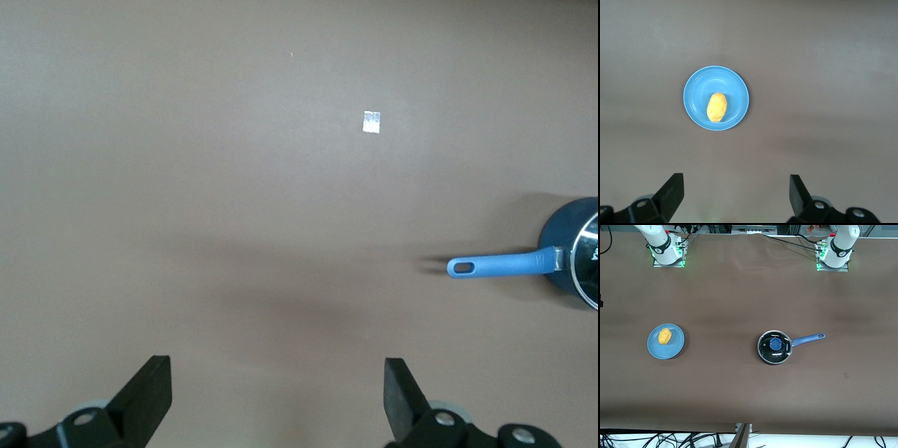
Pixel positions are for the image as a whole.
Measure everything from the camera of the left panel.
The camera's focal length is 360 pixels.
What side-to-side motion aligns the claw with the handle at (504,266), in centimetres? Right by 28.3 cm
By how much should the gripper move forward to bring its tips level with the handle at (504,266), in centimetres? Roughly 32.0 cm
